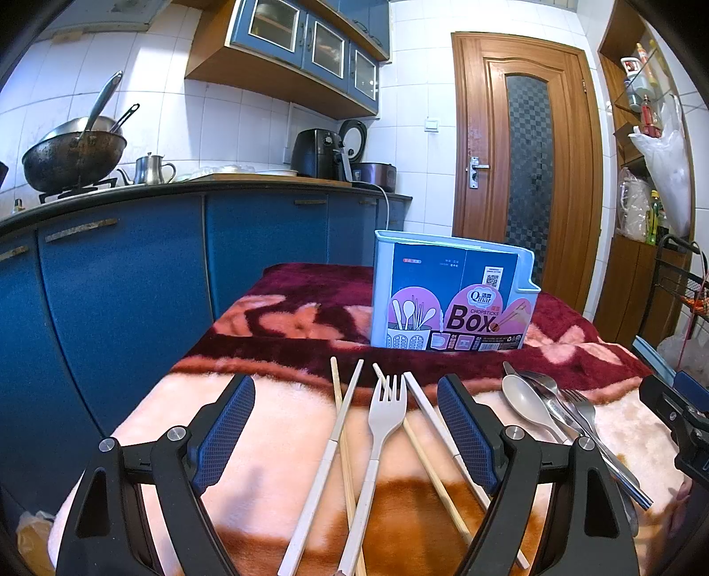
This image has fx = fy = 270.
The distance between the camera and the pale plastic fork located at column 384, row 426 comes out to 16 cm.
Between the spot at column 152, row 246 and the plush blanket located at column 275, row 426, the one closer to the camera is the plush blanket located at column 275, row 426.
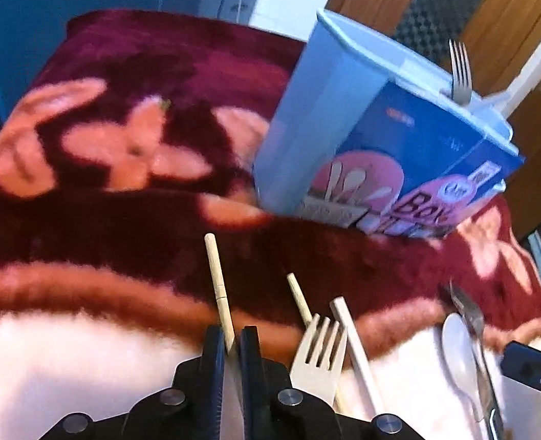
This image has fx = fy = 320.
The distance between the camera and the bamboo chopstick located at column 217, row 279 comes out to 15 cm.
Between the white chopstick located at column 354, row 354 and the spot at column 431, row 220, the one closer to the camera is the white chopstick located at column 354, row 354.
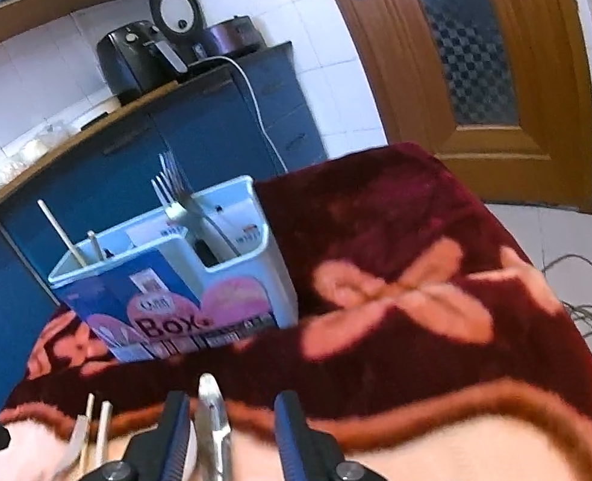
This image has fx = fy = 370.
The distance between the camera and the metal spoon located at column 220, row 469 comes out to 19 cm.
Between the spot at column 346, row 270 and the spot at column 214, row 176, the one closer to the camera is the spot at column 346, row 270.
